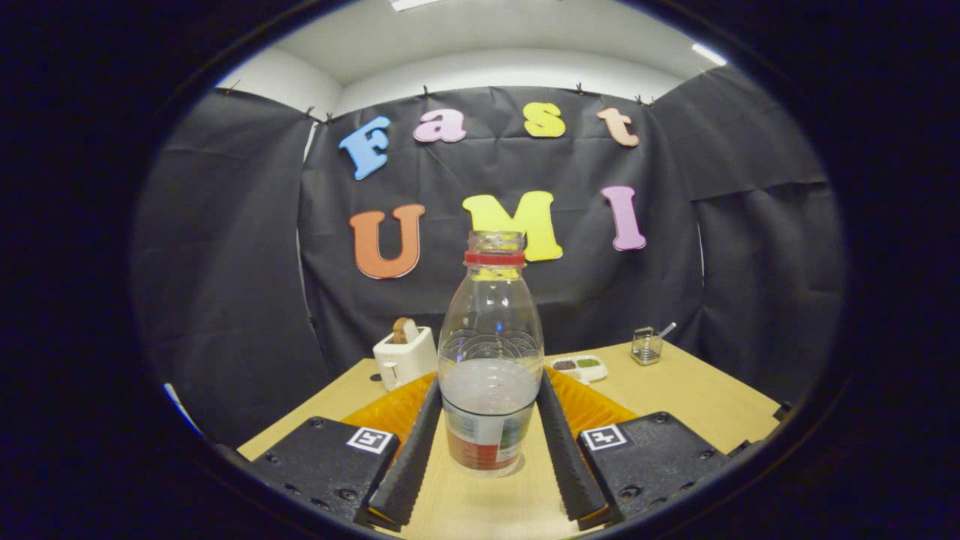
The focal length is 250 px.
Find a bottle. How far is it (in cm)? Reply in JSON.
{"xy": [491, 332], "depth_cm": 11.1}
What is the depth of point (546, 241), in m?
0.88
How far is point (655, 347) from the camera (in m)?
0.59
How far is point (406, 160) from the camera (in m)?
0.88
